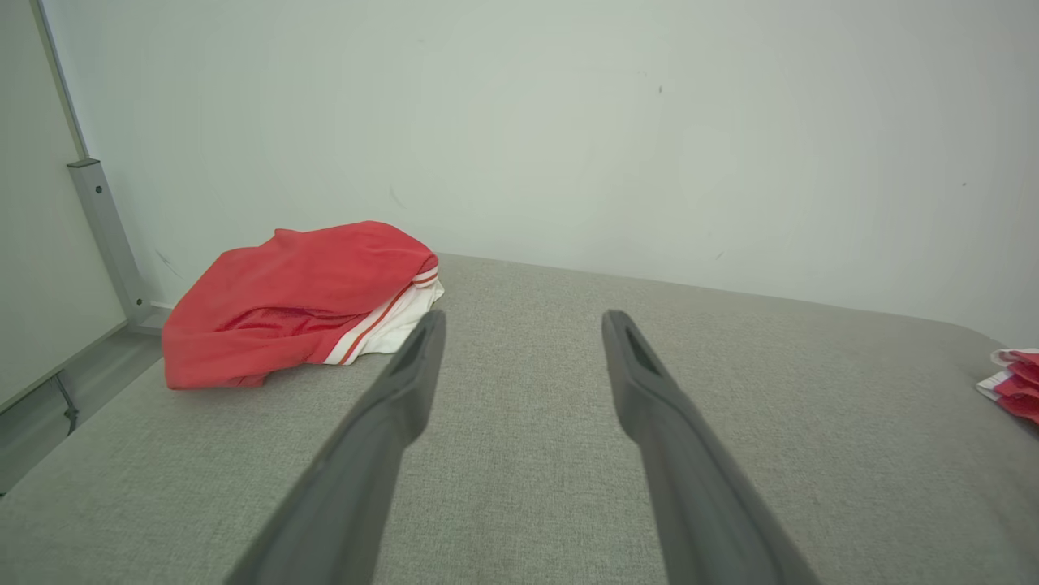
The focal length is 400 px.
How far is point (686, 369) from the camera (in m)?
0.336
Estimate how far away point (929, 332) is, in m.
0.500
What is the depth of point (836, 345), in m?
0.414
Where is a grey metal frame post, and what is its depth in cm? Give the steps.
Pixel: (105, 236)
Endpoints: (86, 158), (155, 333)
Size in the image = √((155 − 86)² + (333 − 158)²) = 188 px
Physical size ≈ 32.3 cm
Depth = focal length × physical size ÷ size in the image = 400 × 32.3 ÷ 188 = 68.7 cm
